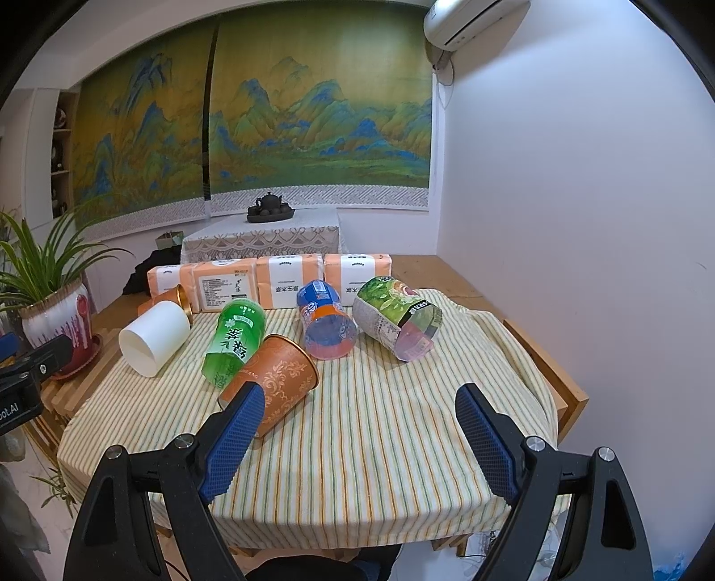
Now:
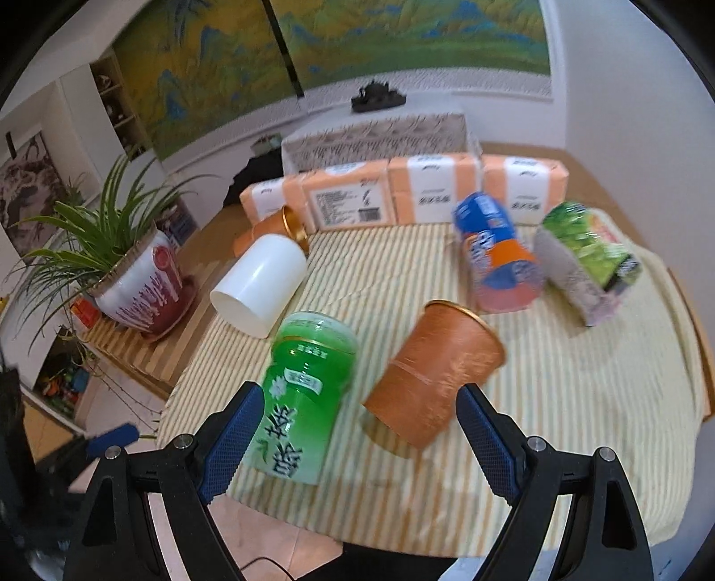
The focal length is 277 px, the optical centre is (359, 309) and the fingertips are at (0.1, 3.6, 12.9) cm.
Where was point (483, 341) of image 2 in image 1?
[295, 355]
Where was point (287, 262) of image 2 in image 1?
[177, 321]
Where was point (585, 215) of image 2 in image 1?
[390, 282]
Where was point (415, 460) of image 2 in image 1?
[259, 450]
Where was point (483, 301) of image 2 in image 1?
[311, 350]
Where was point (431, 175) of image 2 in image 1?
[285, 269]
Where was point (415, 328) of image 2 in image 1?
[255, 353]
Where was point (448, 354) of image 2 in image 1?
[272, 362]
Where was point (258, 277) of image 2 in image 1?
[155, 326]
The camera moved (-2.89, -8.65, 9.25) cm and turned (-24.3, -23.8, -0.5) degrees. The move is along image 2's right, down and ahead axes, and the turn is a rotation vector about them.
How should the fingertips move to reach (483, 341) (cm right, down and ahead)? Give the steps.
Match in image 1: (295, 355)
Lens distortion: small
With the camera's turn undone = (295, 355) rotated by (24.3, 23.8, 0.5) degrees = (414, 234)
Parallax in y = 234 - 341 = -107 px
Pixels from centre = 234 - 309 = -75 px
Depth = (focal length × move down - pixels from centre × move ahead) / parallax = (277 × (-8.65) - (-75) × 9.25) / (-107) = (-2396.05 - (-693.75)) / (-107) = -1702.3 / (-107) = 15.9 cm
Right of the camera ≈ 7.8 cm
Down from the camera ≈ 2.0 cm
From the fingertips = (right, down, depth) - fingertips = (7.8, 2.0, 15.9) - (0.1, 3.6, 12.9) = (7.7, -1.6, 3.0) cm
Between the fingers? no
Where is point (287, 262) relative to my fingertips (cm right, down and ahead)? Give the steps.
Match in image 1: (177, 321)
Lens distortion: too large to triangulate
Depth by eye ≈ 27.7 cm
Right of the camera ≈ -7.4 cm
Down from the camera ≈ -4.9 cm
From the fingertips = (right, down, depth) - fingertips = (-7.4, -4.9, 27.7) - (0.1, 3.6, 12.9) = (-7.5, -8.5, 14.8) cm
Between the fingers? no
